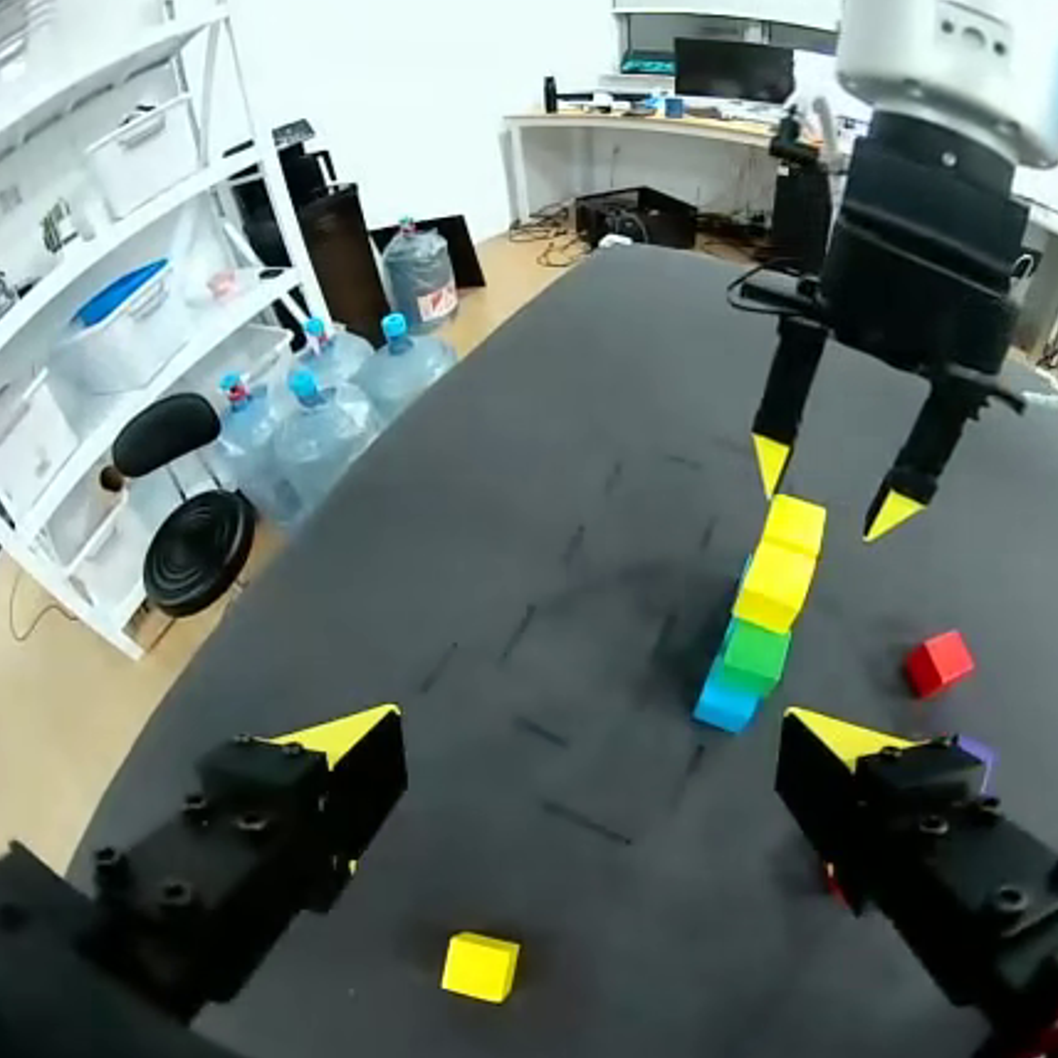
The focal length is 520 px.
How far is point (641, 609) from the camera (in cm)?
32.8
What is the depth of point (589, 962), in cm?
19.7
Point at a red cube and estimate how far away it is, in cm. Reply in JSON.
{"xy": [943, 661], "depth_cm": 25.6}
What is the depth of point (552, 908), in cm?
21.8
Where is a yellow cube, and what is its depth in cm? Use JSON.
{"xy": [777, 582], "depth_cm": 23.3}
